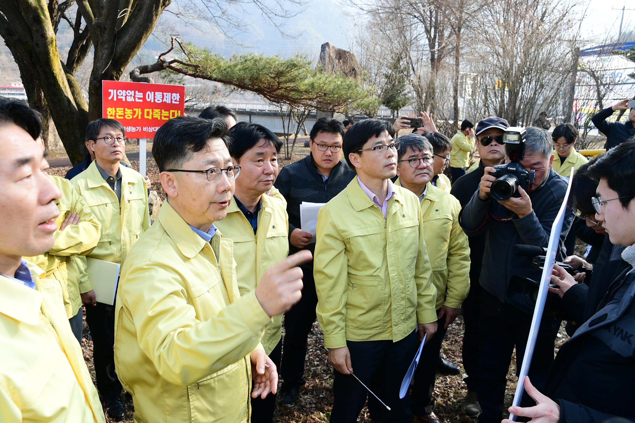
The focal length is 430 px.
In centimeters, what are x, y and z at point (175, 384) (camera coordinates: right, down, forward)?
(-48, 58, 143)

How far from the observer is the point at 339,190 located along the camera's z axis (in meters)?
3.57

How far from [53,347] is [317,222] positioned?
1.90 m

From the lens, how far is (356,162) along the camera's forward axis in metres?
2.60

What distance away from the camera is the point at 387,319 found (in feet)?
7.84

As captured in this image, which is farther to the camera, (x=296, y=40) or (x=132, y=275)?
(x=296, y=40)

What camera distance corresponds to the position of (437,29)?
18.9m

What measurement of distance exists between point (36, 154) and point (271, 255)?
4.46 ft

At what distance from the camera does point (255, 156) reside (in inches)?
97.1

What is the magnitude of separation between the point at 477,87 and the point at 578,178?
31.1 ft

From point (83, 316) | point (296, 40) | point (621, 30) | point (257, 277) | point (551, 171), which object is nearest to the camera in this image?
point (257, 277)

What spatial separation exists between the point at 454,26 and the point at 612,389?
1905 centimetres

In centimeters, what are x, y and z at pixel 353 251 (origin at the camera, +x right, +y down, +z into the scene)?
(20, 22, 237)

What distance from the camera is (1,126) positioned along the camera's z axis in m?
1.11

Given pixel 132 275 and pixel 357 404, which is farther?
pixel 357 404

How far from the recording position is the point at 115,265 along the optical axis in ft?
9.39

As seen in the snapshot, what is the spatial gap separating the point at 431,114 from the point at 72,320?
4600mm

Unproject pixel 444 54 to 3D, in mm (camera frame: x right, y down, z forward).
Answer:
(5512, -6835, 18453)

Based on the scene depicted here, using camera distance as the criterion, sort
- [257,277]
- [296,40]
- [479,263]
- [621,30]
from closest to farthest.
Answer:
1. [257,277]
2. [479,263]
3. [621,30]
4. [296,40]

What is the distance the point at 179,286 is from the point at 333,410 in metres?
1.52

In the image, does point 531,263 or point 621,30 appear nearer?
point 531,263

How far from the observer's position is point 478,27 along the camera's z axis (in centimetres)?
1524

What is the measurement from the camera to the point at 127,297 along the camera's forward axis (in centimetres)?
140
